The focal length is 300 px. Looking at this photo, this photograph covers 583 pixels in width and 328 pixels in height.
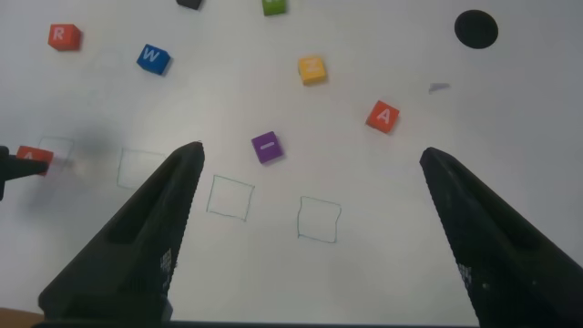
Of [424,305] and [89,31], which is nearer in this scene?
[424,305]

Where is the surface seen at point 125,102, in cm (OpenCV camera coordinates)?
(-21.5, -8.5, 38.6)

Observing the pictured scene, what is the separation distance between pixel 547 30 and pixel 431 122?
215mm

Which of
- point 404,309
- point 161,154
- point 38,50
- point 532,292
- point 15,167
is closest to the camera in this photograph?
point 532,292

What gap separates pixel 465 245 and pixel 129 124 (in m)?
0.397

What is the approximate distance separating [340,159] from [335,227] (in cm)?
8.3

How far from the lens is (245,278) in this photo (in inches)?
13.71

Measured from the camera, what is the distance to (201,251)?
0.354m

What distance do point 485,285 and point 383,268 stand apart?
0.927ft

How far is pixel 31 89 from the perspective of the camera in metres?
0.394

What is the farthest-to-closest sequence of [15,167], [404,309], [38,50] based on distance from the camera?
[38,50]
[404,309]
[15,167]

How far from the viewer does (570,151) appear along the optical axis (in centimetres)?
37.2

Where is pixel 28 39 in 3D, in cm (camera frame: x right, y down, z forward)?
(-36.1, -17.7, 40.6)

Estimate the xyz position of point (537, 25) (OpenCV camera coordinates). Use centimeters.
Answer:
(34.2, -19.4, 40.3)

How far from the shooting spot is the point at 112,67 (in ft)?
1.296

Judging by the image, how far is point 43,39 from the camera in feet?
1.331

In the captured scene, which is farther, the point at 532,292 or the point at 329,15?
the point at 329,15

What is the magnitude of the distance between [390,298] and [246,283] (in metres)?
0.169

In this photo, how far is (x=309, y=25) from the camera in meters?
0.403

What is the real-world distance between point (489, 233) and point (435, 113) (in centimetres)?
33.7

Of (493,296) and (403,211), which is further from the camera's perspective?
(403,211)

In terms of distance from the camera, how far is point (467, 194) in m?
0.097

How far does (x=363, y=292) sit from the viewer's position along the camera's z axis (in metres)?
0.345
